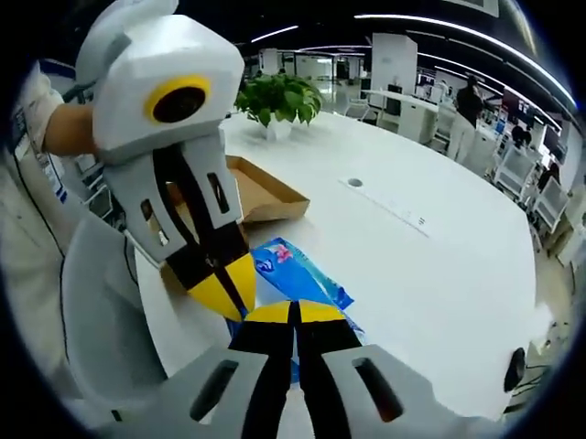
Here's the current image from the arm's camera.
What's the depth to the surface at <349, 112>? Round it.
248 cm

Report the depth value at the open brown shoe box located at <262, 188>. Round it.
48 cm

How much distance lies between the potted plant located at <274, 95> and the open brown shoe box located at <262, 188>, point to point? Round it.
40 cm

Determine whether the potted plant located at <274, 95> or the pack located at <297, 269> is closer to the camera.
the pack

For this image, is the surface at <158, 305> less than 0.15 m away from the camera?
no

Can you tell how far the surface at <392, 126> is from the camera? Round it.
342 cm

